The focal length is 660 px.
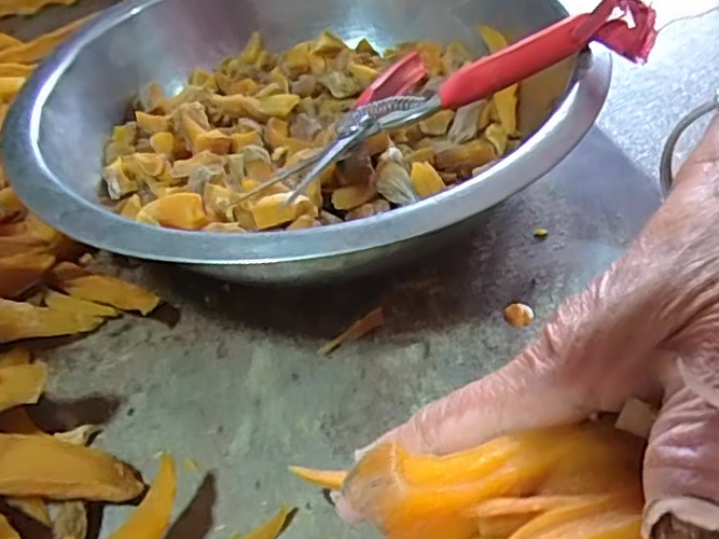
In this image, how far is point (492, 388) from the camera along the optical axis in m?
0.17

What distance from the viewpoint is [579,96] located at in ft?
0.92

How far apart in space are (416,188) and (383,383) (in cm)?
9.3

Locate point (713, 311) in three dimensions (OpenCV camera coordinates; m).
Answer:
(0.086, 0.010, 0.152)

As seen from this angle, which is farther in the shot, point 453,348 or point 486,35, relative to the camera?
point 486,35

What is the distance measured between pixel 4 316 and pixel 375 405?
0.18 meters

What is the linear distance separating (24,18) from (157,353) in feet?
1.48

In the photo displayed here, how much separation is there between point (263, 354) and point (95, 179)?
13.6cm

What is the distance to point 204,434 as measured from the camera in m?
0.29

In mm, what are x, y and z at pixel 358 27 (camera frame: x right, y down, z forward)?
(0, -168, 454)

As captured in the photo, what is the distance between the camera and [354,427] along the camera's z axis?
0.29 metres

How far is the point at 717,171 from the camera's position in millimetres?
184

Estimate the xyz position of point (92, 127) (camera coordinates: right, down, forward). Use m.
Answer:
(-0.147, -0.079, 0.377)

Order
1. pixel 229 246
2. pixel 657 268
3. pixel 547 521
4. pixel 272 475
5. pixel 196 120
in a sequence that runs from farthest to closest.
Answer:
pixel 196 120, pixel 272 475, pixel 229 246, pixel 657 268, pixel 547 521

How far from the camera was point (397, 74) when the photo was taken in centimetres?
39.2

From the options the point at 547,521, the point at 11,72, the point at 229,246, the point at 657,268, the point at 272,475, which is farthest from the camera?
the point at 11,72

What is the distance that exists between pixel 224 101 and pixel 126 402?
17.4 centimetres

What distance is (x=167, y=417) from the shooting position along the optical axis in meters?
0.30

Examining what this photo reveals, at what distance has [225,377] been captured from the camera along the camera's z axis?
313mm

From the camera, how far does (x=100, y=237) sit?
256 millimetres

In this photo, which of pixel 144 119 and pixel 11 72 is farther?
pixel 11 72

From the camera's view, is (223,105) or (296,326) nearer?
(296,326)

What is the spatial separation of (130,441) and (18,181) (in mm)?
121
